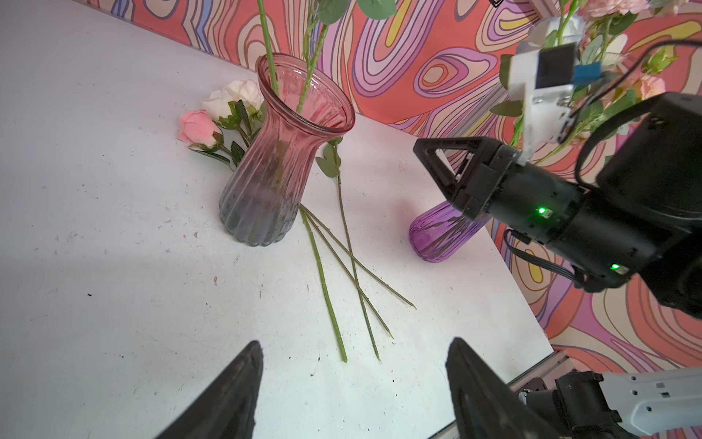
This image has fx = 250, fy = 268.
After turning the printed photo 180 degrees, which side of the purple vase at pixel [440, 231] is the pink vase at pixel [259, 202] on, right or left? Answer: Right
Would a robot that believes the pink vase at pixel [259, 202] is further right than the purple vase at pixel [440, 231] in this view be mistaken? Answer: Yes
Cutting a taut straight cable from the camera to each object, which object, the pink vase at pixel [259, 202] or the purple vase at pixel [440, 231], gets the shorter cable? Answer: The pink vase
